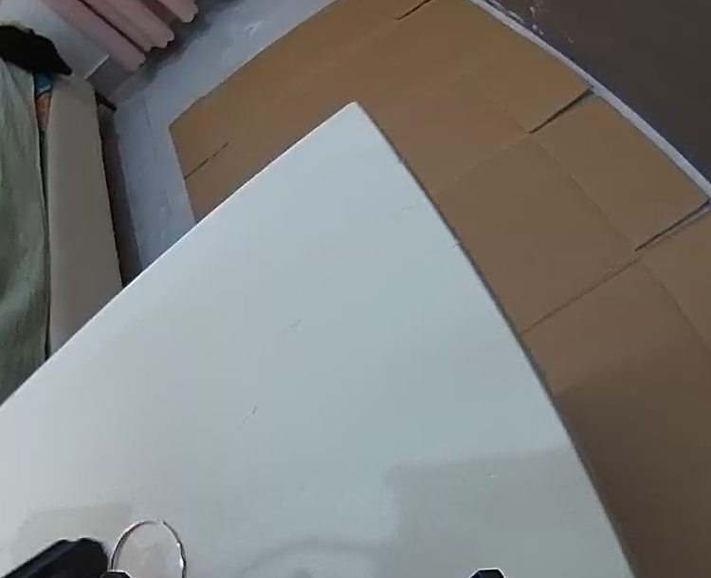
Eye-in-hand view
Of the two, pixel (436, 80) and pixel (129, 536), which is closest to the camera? pixel (129, 536)
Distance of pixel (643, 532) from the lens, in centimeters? 50.8
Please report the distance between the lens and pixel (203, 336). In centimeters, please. 27.5
